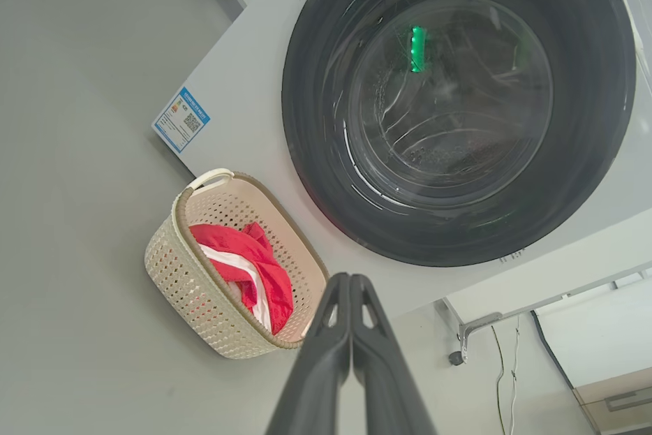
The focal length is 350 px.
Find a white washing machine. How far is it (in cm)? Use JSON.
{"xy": [463, 117], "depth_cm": 49.4}
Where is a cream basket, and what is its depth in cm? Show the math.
Position in the image: (230, 203)
Endpoints: (180, 315), (295, 225)
Size in pixels = √((295 - 180)² + (315 - 225)²) = 146 px
Physical size ≈ 22.7 cm
Depth = focal length · physical size / size in pixels = 350 · 22.7 / 146 = 54.4 cm
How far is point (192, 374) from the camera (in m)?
0.475
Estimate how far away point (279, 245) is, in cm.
61.3
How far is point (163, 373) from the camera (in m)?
0.445
